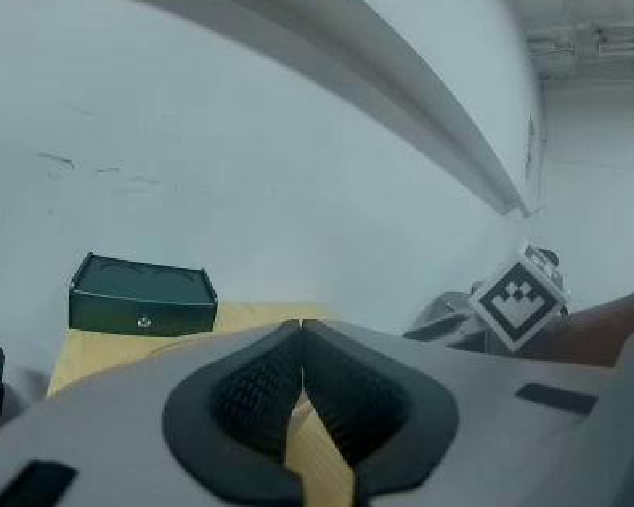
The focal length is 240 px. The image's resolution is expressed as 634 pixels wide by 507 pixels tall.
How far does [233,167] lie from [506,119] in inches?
61.57

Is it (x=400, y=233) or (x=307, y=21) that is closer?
(x=307, y=21)

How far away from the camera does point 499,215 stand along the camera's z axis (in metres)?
1.89

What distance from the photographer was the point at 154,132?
1.191 feet

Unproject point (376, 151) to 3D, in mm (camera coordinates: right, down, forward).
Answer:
(203, -332, 748)

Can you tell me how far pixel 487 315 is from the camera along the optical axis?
0.20m

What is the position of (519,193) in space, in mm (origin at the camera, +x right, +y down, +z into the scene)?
(1576, -394, 1567)

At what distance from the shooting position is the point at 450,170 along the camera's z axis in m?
1.12

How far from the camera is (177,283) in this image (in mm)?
426

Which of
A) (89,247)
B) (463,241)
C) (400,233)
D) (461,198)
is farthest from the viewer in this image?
(463,241)

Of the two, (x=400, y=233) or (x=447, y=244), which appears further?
(x=447, y=244)

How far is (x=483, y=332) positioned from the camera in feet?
0.66

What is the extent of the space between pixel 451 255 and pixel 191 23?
156.0cm

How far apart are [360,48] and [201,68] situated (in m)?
0.48

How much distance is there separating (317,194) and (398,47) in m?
0.48

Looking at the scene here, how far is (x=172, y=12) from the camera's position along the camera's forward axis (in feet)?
0.94

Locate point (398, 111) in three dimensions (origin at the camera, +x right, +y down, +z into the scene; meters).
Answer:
(0.313, -0.508, 0.774)

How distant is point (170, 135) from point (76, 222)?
0.821ft

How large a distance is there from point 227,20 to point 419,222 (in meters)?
1.00

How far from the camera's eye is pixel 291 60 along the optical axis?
479 millimetres

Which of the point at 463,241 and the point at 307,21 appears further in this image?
the point at 463,241

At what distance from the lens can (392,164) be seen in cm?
81.6

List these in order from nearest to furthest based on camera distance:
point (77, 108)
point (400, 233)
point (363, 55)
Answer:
point (77, 108) → point (363, 55) → point (400, 233)
